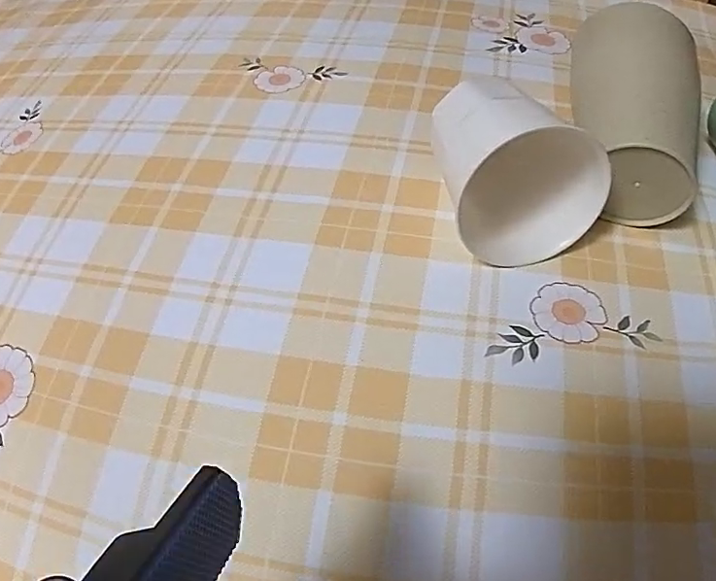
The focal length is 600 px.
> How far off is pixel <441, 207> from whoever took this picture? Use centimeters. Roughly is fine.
27 centimeters
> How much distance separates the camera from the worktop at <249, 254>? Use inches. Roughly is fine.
10 inches
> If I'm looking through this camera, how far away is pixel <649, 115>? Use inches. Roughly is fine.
9 inches
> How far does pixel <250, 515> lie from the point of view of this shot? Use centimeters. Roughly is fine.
19 centimeters
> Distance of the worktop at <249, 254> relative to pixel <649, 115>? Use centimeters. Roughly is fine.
18 centimeters
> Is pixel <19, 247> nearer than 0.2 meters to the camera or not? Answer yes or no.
no
